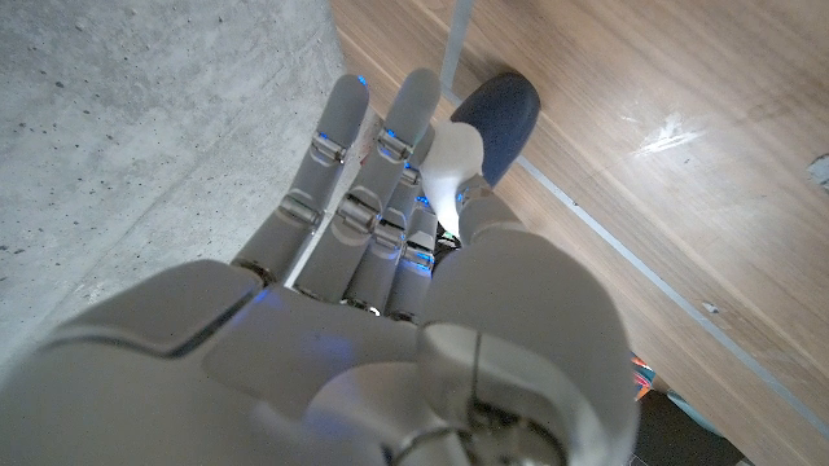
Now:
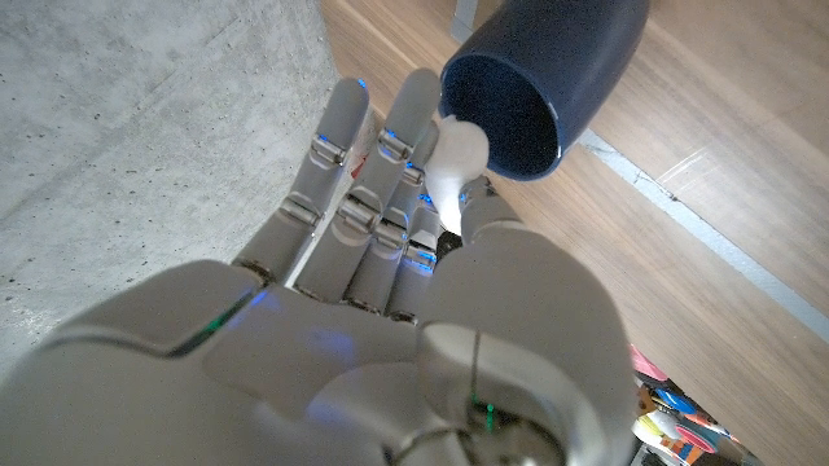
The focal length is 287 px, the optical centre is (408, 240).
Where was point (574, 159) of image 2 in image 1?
[520, 174]
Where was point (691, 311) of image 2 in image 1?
[601, 274]
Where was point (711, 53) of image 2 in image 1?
[571, 134]
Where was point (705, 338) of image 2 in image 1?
[612, 292]
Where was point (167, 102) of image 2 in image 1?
[236, 129]
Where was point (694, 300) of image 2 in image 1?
[601, 267]
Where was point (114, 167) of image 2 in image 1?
[201, 177]
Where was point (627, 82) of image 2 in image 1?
[538, 138]
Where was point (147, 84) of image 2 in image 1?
[226, 120]
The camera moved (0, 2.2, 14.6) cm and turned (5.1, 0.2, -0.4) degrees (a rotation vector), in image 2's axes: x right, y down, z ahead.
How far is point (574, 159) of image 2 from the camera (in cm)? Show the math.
In image 1: (520, 174)
Lens distortion: small
Corrected for the turn = (520, 174) rotated by (-5.1, -0.2, 0.4) degrees = (517, 201)
Shift in x = 517 - 574 = -57 px
Pixels from centre = 517 - 408 = 109 px
Depth = (focal length * move right - pixels from centre * move ahead) / shift = (287 * 0 - 109 * 14.6) / (-57) = (0 - 1591.4) / (-57) = -1591.4 / (-57) = 27.9 cm
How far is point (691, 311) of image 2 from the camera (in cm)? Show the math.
In image 1: (601, 274)
Lens distortion: small
Corrected for the turn = (601, 274) rotated by (-5.1, -0.2, 0.4) degrees = (602, 302)
Shift in x = 602 - 691 = -89 px
Pixels from centre = 602 - 408 = 194 px
Depth = (focal length * move right - pixels from centre * move ahead) / shift = (287 * 0 - 194 * 14.6) / (-89) = (0 - 2832.4) / (-89) = -2832.4 / (-89) = 31.8 cm
